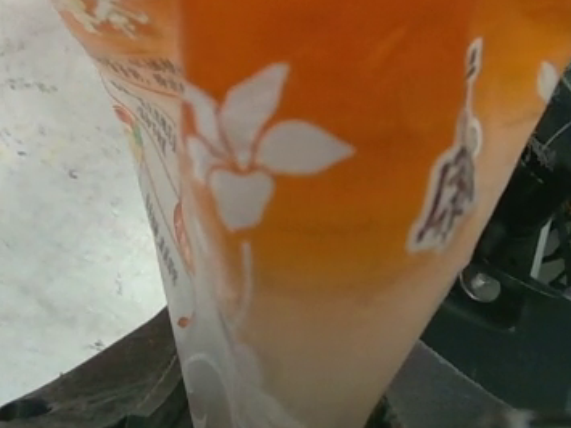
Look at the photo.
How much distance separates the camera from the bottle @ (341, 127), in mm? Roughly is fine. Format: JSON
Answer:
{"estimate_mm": 54}
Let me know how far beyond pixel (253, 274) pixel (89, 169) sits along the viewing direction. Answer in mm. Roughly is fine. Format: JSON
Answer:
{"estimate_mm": 354}
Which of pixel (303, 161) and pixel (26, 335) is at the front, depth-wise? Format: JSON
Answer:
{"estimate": "pixel (303, 161)"}
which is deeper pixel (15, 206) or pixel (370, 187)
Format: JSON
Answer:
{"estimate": "pixel (15, 206)"}
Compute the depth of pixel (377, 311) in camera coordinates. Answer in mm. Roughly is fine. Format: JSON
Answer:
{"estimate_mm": 66}
